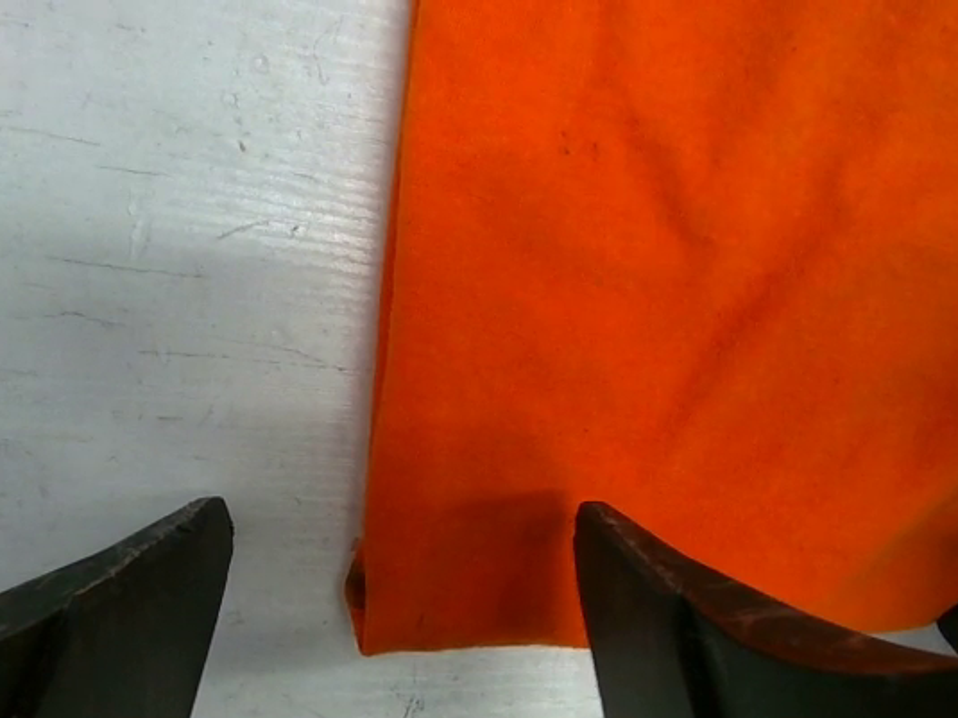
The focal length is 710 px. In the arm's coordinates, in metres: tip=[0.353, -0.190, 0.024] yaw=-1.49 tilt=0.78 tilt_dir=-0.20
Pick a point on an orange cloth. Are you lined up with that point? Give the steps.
Orange cloth: at (697, 267)
Where the gripper would land, going straight down: (394, 511)
Offset right in the picture: about 0.067 m
Offset up in the picture: about 0.053 m
Picture right, in the arm's axes = (cos(yaw), sin(yaw)) = (cos(-1.49), sin(-1.49)) = (0.081, -0.997)
Picture up, in the arm's axes = (-sin(yaw), cos(yaw)) = (0.997, 0.081)
Move = offset right * picture right + offset up * picture up = 0.067 * (0.081, -0.997) + 0.053 * (0.997, 0.081) = (0.058, -0.063) m
New position = tip + move = (0.353, -0.190) + (0.058, -0.063) = (0.411, -0.253) m
Length of the move = sqrt(0.058^2 + (-0.063)^2) = 0.086 m
Lined up (within 0.02 m)? 0.086 >= 0.02, so no
